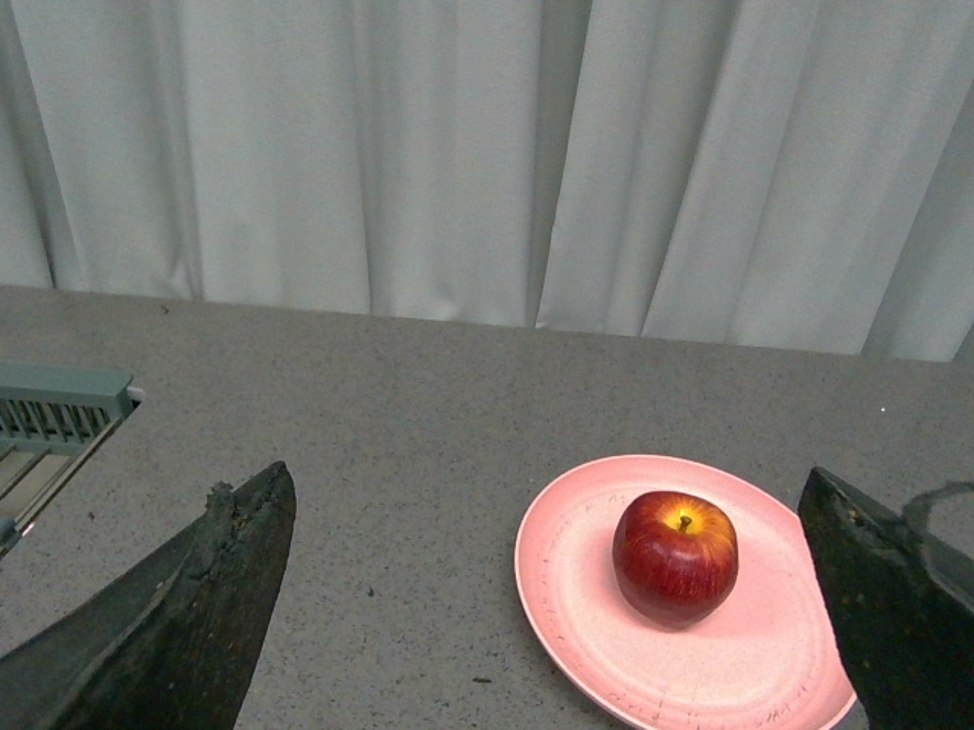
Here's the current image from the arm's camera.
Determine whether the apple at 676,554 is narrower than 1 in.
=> No
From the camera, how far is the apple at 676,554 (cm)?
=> About 35.8 cm
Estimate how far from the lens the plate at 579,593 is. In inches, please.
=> About 16.0 in
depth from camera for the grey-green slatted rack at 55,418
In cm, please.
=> About 60.3 cm
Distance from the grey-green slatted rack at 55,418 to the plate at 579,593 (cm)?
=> About 54.1 cm
